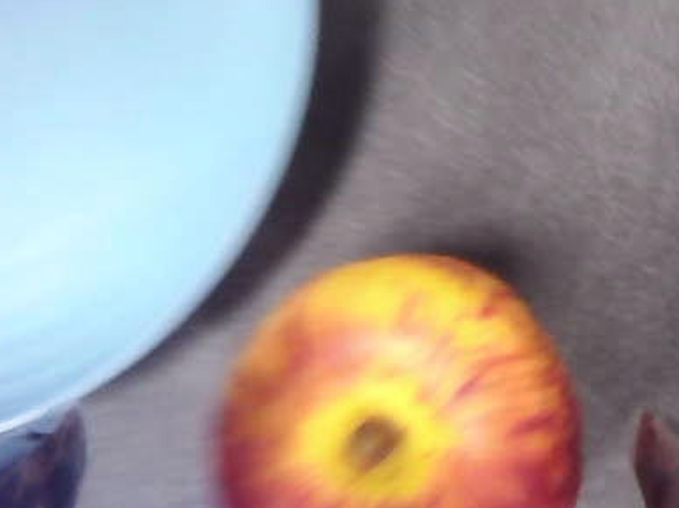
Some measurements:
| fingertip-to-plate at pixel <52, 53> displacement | 8 cm to the left, then 5 cm up, then 9 cm forward |
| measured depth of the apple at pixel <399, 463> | 14 cm |
